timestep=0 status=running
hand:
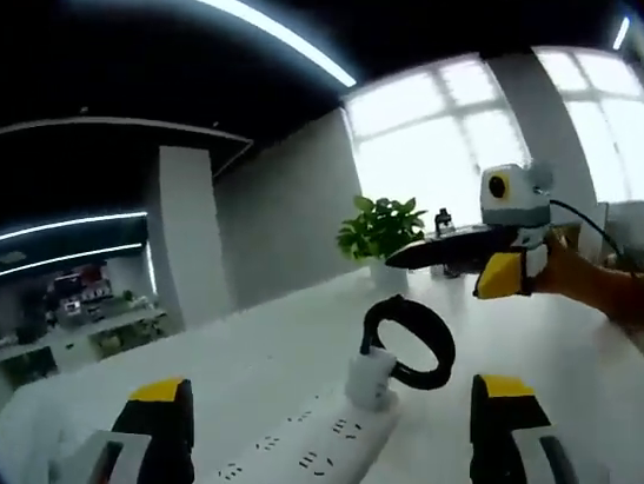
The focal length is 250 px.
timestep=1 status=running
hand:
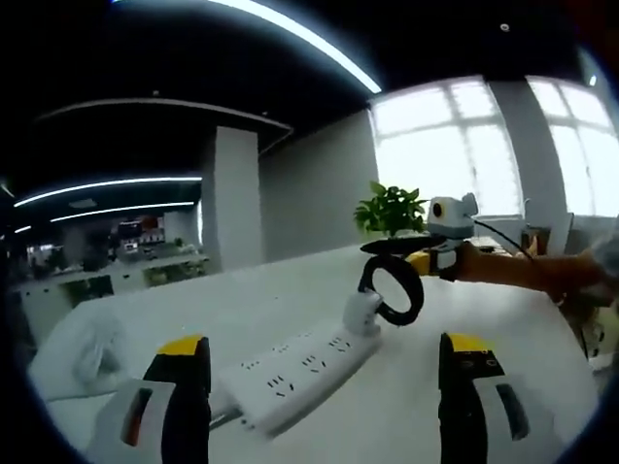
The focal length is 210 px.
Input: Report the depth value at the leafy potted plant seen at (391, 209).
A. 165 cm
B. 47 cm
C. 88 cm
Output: C
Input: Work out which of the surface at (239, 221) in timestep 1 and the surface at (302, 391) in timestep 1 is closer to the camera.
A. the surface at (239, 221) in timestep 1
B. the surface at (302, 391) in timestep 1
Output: B
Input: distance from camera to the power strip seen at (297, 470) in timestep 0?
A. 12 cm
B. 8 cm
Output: A
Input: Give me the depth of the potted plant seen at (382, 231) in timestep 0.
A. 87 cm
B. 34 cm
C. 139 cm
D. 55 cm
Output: A
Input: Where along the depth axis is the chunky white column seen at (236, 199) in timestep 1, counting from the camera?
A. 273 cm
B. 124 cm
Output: A
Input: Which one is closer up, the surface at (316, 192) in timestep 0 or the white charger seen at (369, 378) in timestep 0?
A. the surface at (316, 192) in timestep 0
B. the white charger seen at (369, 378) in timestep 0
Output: B
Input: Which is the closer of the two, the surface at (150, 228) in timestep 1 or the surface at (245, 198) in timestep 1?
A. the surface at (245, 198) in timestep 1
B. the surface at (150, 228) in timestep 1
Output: A
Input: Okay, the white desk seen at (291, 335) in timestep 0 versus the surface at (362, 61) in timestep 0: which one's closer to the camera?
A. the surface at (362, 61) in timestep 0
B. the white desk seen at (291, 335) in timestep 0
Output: B
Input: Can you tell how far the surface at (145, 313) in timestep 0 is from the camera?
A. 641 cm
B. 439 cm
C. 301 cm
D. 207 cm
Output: D
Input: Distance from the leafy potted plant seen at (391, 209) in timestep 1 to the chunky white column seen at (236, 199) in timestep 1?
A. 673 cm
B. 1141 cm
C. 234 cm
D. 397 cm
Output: C
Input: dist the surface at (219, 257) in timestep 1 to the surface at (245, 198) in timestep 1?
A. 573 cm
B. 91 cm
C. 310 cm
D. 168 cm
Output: B
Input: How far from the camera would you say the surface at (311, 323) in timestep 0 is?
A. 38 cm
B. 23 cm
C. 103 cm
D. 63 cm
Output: D
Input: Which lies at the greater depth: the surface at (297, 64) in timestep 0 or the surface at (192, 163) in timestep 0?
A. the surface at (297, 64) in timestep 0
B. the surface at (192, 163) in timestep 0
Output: B
